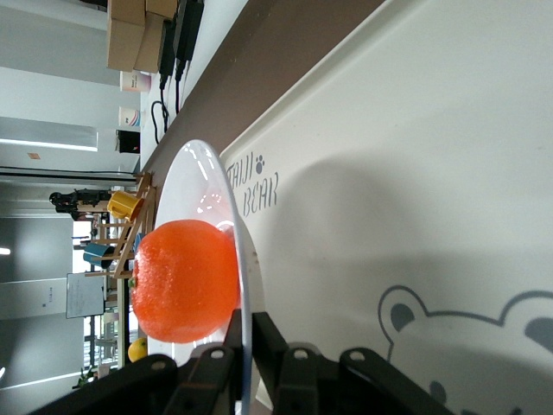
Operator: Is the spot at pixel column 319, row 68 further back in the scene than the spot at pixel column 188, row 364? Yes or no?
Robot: yes
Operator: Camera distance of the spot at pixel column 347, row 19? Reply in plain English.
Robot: The camera is separated from the spot at pixel column 347, row 19 by 225 millimetres.
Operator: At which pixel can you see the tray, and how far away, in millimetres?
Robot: column 415, row 174, 172 millimetres
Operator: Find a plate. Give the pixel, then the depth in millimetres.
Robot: column 202, row 181, 239 millimetres
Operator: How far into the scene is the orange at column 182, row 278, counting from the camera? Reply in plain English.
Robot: In this image, the depth of the orange at column 182, row 278 is roughly 179 millimetres.
